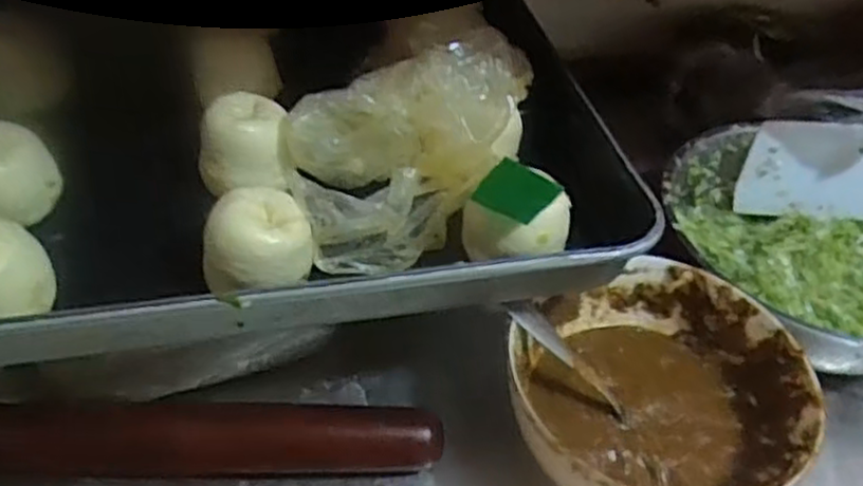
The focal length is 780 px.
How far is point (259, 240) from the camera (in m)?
0.395
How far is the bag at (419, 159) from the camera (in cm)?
47.2
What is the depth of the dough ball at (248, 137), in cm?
48.4
